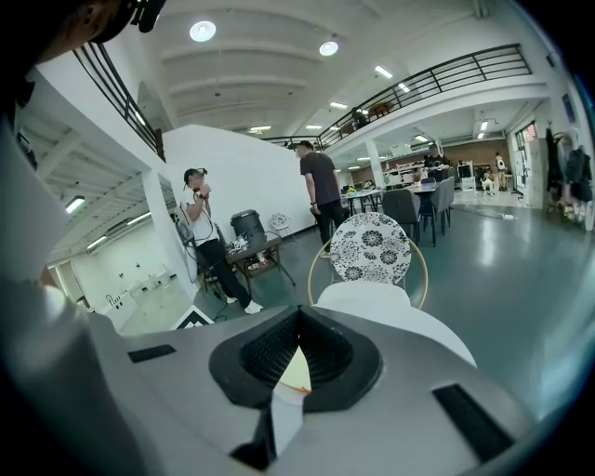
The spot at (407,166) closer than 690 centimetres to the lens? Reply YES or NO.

YES.

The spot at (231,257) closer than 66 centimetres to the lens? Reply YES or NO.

NO.

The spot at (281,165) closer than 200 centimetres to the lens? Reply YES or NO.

NO.

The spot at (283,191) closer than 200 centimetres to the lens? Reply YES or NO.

NO.

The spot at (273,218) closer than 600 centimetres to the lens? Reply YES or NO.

YES.

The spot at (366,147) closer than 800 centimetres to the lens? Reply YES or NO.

YES.

